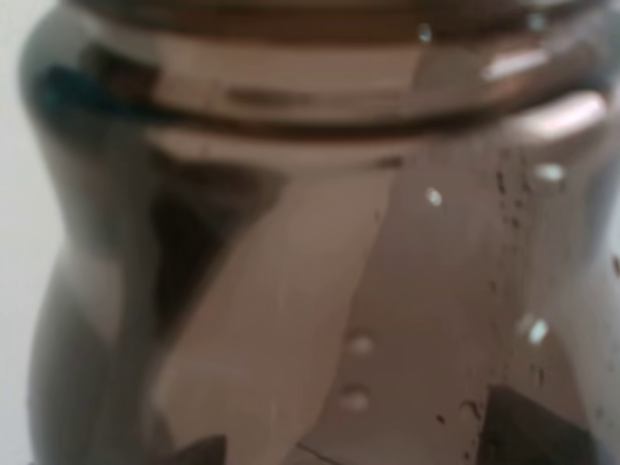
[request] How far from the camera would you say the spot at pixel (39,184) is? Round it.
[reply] 25 centimeters
